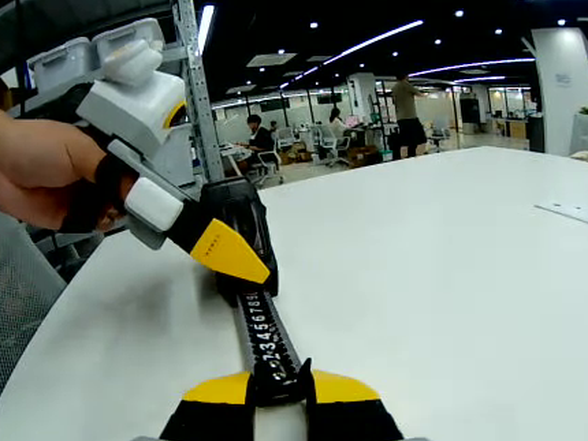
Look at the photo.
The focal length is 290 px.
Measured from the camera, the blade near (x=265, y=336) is 0.142 m away.
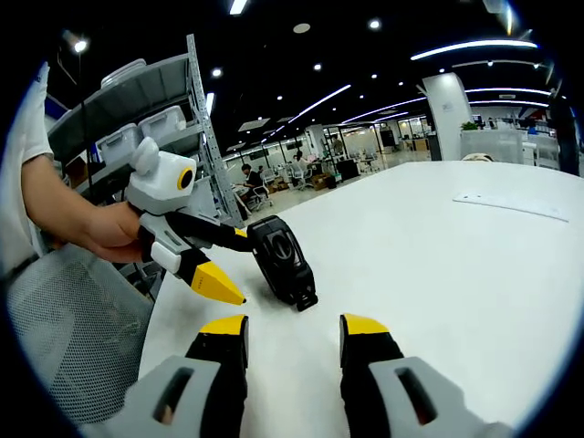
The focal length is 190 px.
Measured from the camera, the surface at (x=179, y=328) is 0.191 m away.
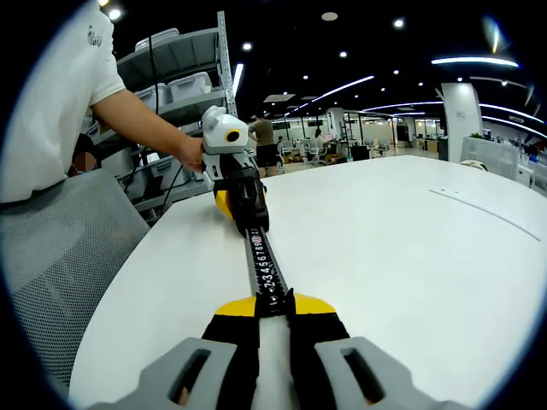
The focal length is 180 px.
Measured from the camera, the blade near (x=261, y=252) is 0.177 m away.
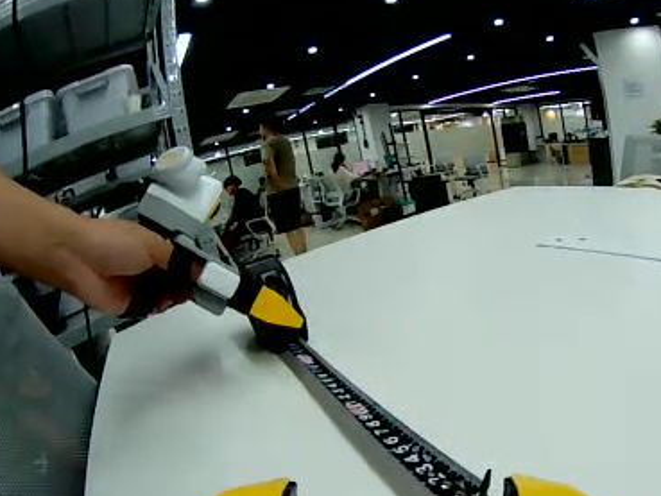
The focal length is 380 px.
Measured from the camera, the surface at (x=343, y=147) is 6.036 m away.
